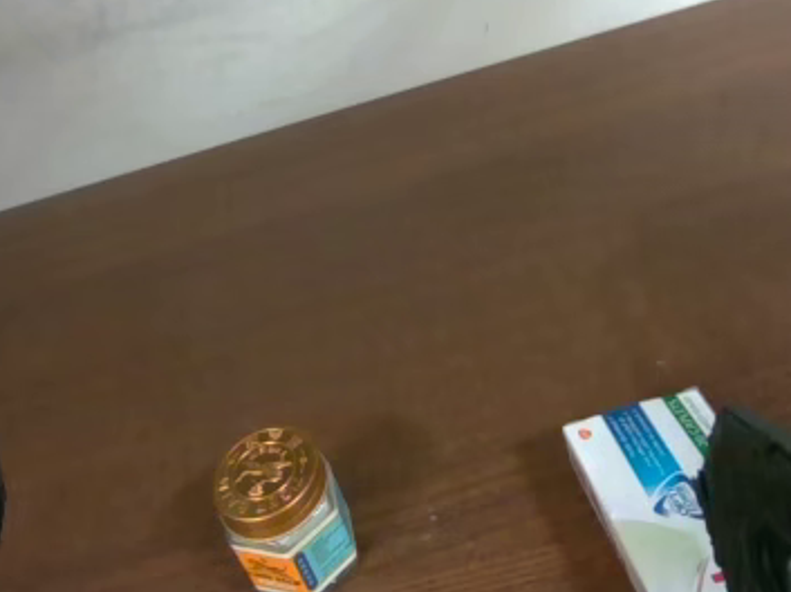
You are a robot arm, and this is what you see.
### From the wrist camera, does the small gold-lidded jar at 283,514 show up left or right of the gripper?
Left!

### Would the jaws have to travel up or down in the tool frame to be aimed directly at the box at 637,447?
It's down.

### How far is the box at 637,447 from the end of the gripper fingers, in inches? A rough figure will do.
Around 7 inches to the box at 637,447.

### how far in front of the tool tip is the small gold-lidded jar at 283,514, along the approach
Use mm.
The small gold-lidded jar at 283,514: 94 millimetres.

